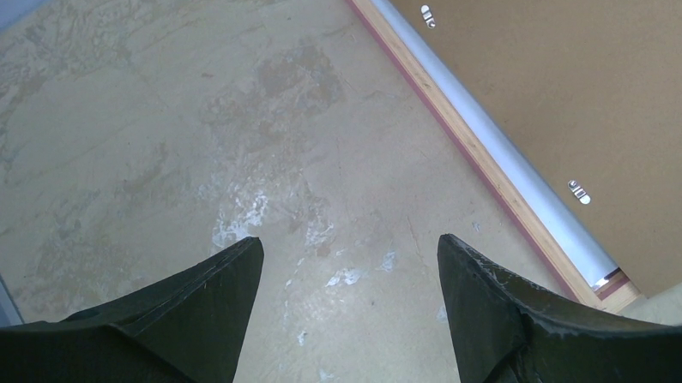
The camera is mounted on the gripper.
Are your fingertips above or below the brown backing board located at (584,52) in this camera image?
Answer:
below
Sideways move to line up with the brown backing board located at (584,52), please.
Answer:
19.2 cm to the right
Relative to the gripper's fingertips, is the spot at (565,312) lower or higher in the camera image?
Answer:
lower
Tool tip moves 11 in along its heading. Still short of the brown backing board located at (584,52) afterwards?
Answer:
no
